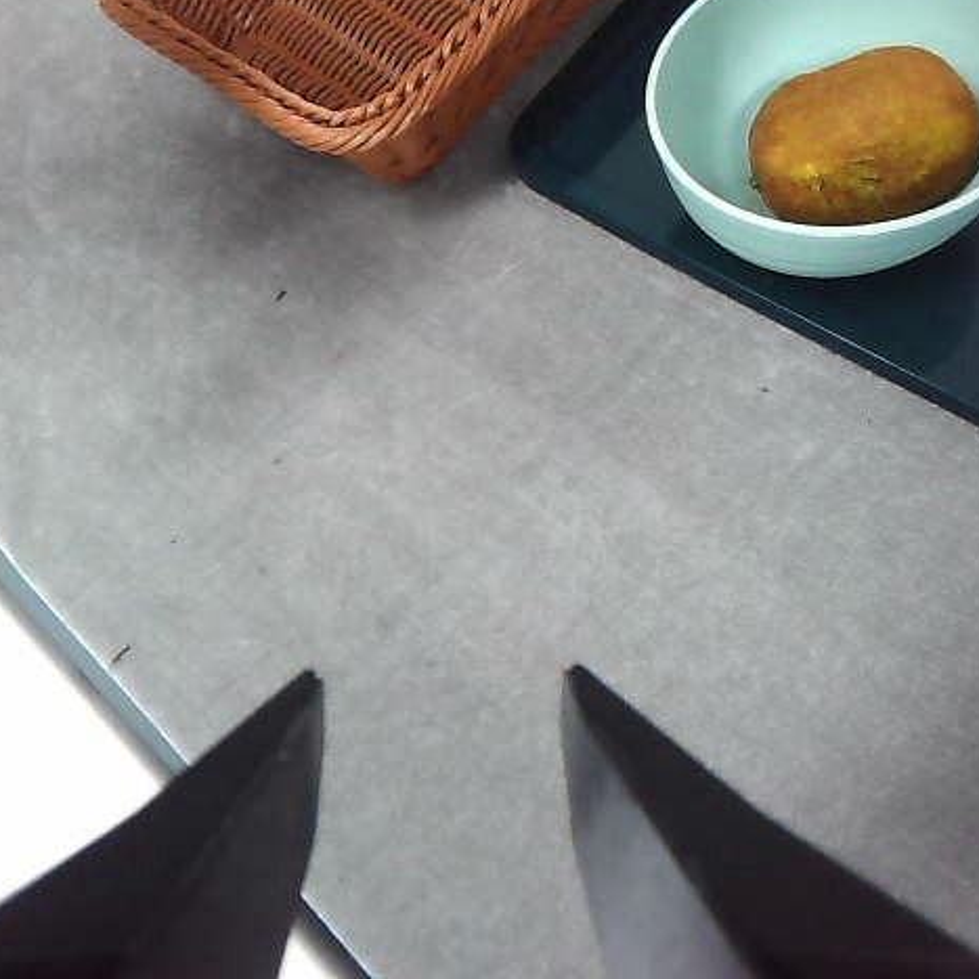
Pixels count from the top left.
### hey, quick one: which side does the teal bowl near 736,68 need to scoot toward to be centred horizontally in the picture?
Left.

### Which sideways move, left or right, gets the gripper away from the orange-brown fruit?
Left.

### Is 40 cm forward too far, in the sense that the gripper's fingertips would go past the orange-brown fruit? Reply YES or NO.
YES.

